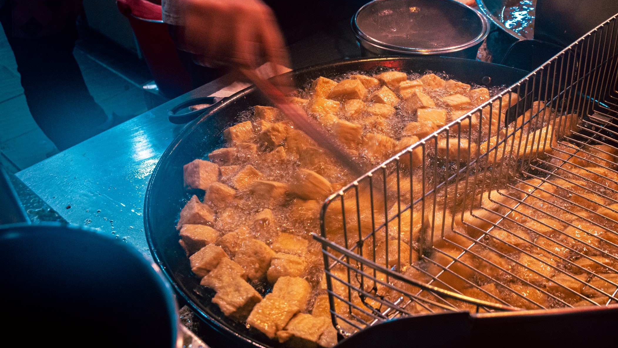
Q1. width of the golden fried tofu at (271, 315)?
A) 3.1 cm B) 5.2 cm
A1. B) 5.2 cm

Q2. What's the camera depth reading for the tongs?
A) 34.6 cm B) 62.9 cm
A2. B) 62.9 cm

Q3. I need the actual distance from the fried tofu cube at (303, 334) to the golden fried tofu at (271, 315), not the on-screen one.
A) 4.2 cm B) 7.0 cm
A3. A) 4.2 cm

